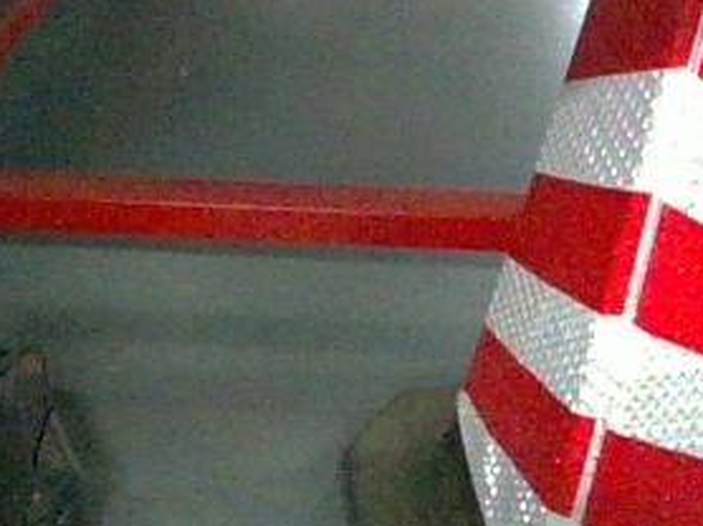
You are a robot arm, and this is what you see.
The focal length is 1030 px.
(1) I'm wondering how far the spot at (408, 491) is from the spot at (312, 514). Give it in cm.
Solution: Around 7.4 centimeters
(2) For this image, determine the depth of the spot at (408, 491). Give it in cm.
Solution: Around 77.9 centimeters
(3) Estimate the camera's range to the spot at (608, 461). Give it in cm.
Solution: Around 54.2 centimeters
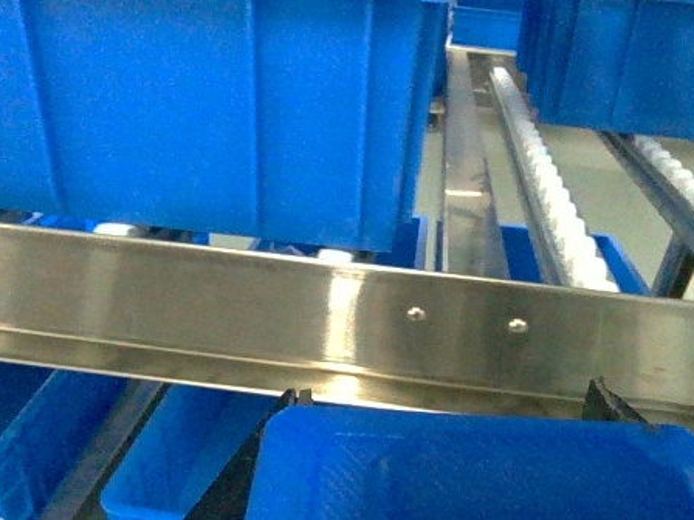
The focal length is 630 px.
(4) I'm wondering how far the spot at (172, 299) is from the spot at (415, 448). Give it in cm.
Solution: Around 31.9 centimeters
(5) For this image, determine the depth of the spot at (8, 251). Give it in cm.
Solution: Around 37.0 centimeters
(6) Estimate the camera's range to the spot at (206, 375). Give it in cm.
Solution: Around 39.0 centimeters
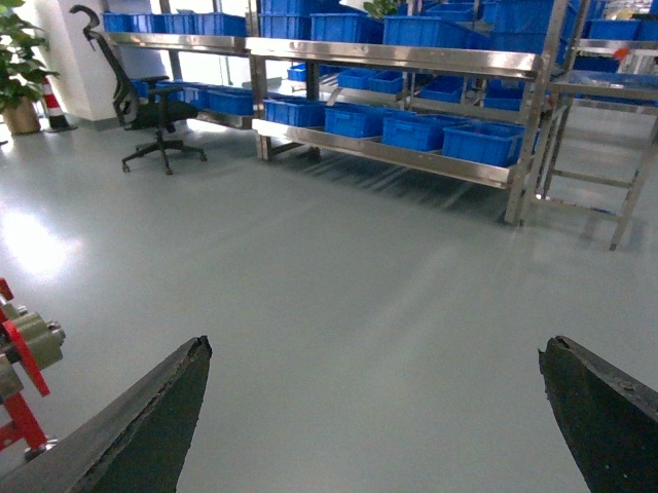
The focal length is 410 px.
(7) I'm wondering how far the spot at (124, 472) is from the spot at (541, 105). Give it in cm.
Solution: Around 234.2 centimeters
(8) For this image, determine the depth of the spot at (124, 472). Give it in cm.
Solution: Around 6.6 centimeters
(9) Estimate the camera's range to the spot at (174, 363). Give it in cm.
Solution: Around 8.6 centimeters
